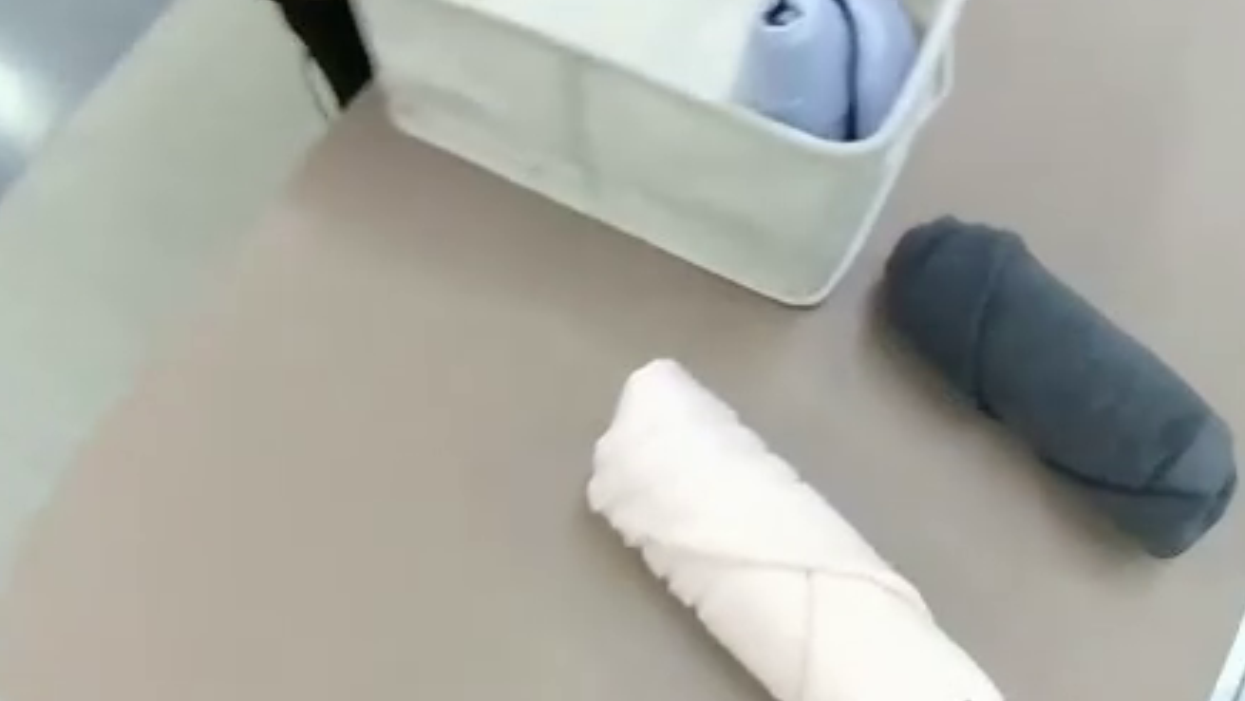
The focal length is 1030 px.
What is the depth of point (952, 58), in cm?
57.5
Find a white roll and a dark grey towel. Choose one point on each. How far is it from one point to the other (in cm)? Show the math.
White roll: at (779, 577), depth ≈ 42.7 cm
Dark grey towel: at (1015, 340), depth ≈ 45.6 cm
Difference across the image ≈ 16.4 cm
Depth difference = 45.6 − 42.7 = 2.9 cm
Straight-line distance = √(difference across the image² + depth difference²) = √(16.4² + 2.9²) = 16.7 cm
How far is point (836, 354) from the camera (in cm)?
52.8
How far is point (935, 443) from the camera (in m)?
0.51
